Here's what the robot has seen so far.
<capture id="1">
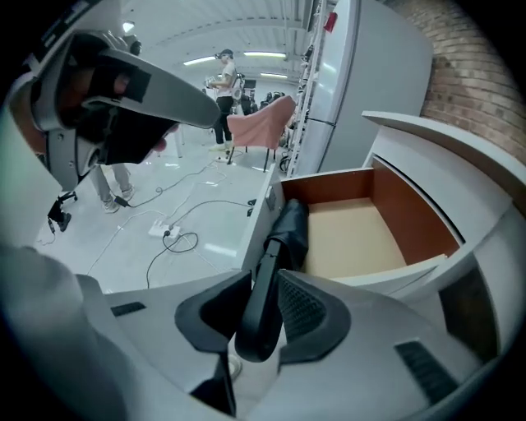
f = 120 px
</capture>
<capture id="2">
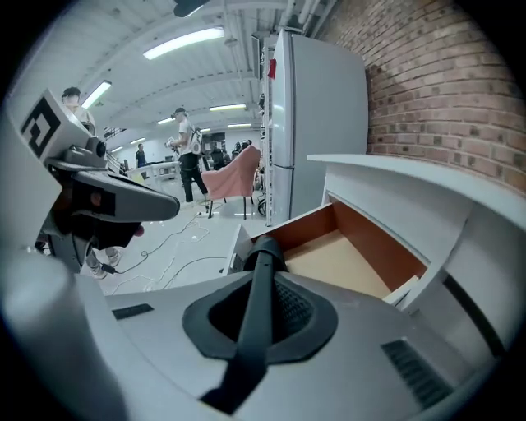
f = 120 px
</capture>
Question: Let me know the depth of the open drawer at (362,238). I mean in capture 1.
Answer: approximately 24 cm

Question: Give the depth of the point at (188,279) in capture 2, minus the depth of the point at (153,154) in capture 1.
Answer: -92 cm

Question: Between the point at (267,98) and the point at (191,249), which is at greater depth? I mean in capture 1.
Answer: the point at (267,98)

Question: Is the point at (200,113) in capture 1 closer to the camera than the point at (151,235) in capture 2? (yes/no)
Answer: yes

